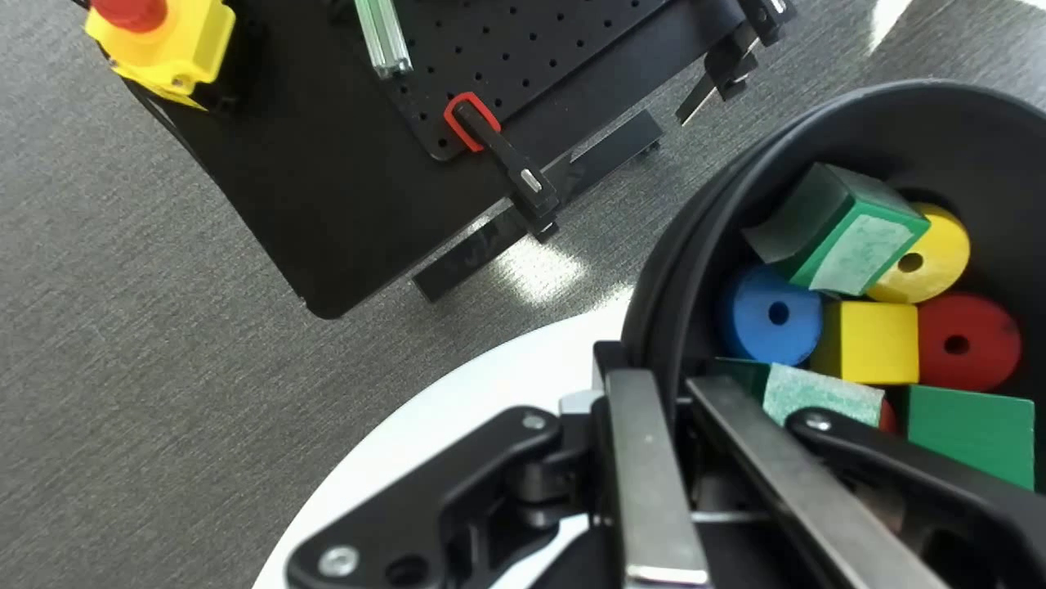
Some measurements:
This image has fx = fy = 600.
Horizontal move in the image needed to bring the red disc at (967, 330) to the blue disc at (768, 307): left.
The red disc at (967, 330) is offset from the yellow disc at (927, 268), in the camera's directions, by 1 centimeter to the right, 2 centimeters down and 0 centimeters forward.
In camera directions, the blue disc at (768, 307) must be moved to the yellow block at (866, 352) by 3 centimeters to the right, 1 centimeter down and 1 centimeter back.
